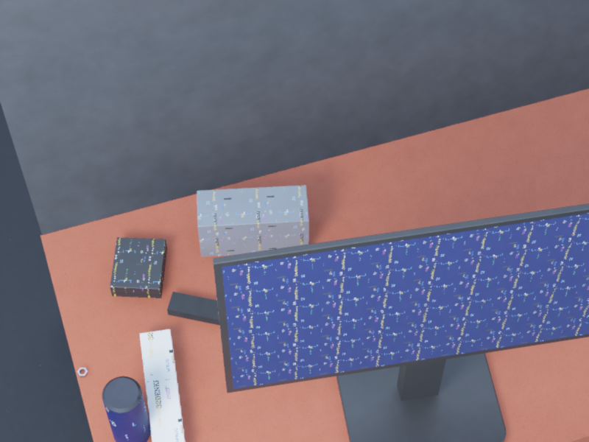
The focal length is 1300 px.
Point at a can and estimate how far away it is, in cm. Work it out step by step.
Location: (126, 410)
Endpoints: (107, 415), (145, 406)
Size in the image = √((145 − 107)² + (415 − 406)²) = 39 px
True size ≈ 5.1 cm
Depth = focal length × true size / size in the image = 1300 × 5.1 / 39 = 170.0 cm
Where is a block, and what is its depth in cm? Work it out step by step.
Location: (194, 308)
Endpoints: (192, 319), (197, 296)
Size in the image = √((197 − 192)² + (319 − 296)²) = 24 px
True size ≈ 3.5 cm
Depth = focal length × true size / size in the image = 1300 × 3.5 / 24 = 189.6 cm
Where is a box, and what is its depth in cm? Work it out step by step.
Location: (138, 267)
Endpoints: (135, 297), (141, 239)
Size in the image = √((141 − 135)² + (297 − 239)²) = 58 px
True size ≈ 9.0 cm
Depth = focal length × true size / size in the image = 1300 × 9.0 / 58 = 201.7 cm
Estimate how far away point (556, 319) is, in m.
1.688
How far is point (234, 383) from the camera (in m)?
1.687
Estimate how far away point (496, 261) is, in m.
1.529
